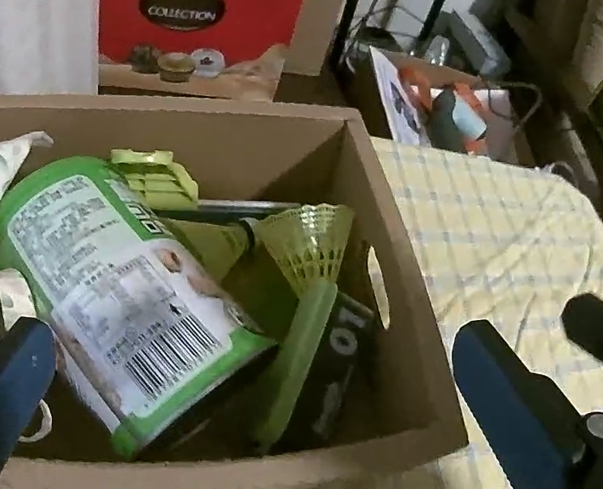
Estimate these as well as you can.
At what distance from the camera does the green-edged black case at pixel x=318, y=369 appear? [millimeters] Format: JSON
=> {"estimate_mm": 266}
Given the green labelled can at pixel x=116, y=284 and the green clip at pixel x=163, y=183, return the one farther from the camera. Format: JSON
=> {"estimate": "green clip"}
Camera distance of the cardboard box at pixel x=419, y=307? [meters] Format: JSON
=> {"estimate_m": 0.25}
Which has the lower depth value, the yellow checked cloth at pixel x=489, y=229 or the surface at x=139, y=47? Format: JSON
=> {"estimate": "yellow checked cloth at pixel x=489, y=229"}
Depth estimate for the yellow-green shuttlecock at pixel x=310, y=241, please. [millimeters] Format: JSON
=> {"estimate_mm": 307}
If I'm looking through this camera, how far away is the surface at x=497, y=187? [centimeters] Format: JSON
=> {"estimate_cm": 49}
